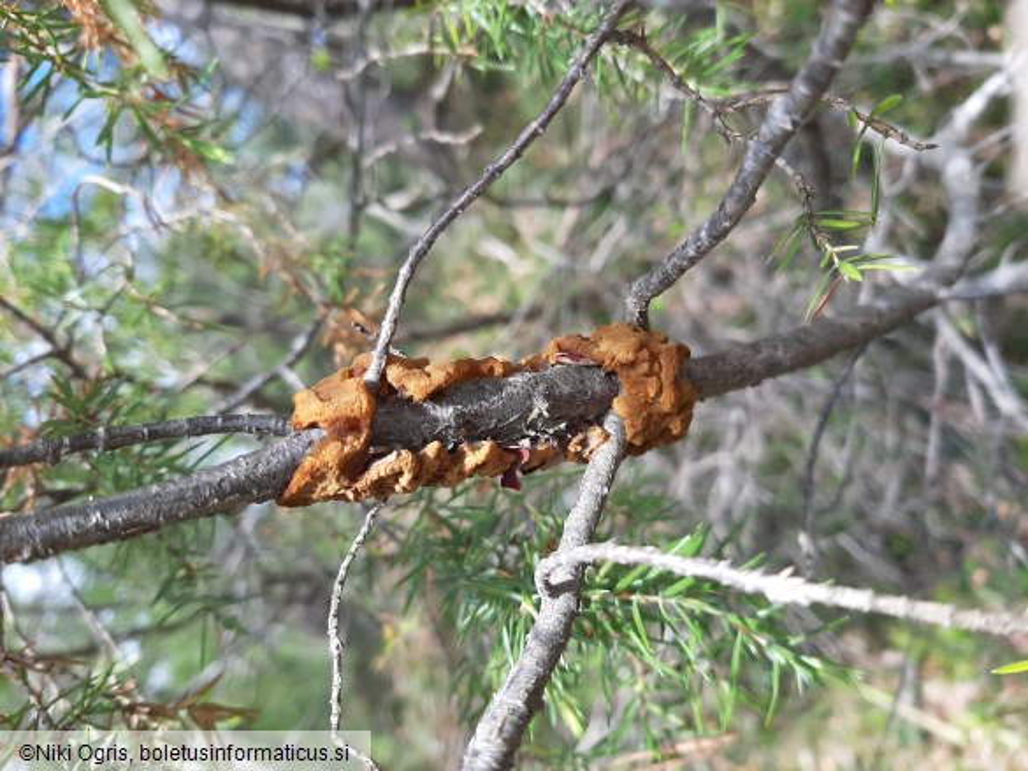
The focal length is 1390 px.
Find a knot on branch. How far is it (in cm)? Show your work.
Pixel: (464, 461)
Edge pixels: (303, 461), (689, 383)
Apparent size = √((689 − 303)² + (461 − 383)²) = 394 px
Physical size ≈ 8.7 cm
Depth = focal length × physical size ÷ apparent size = 1390 × 8.7 ÷ 394 = 30.7 cm
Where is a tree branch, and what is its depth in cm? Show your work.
Pixel: (450, 425)
Edge pixels: (0, 538), (977, 285)
Apparent size = √((977 − 0)² + (538 − 285)²) = 1009 px
Physical size ≈ 22.6 cm
Depth = focal length × physical size ÷ apparent size = 1390 × 22.6 ÷ 1009 = 31.1 cm
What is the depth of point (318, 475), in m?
0.294
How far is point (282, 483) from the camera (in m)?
0.295
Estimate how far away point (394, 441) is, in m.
0.305
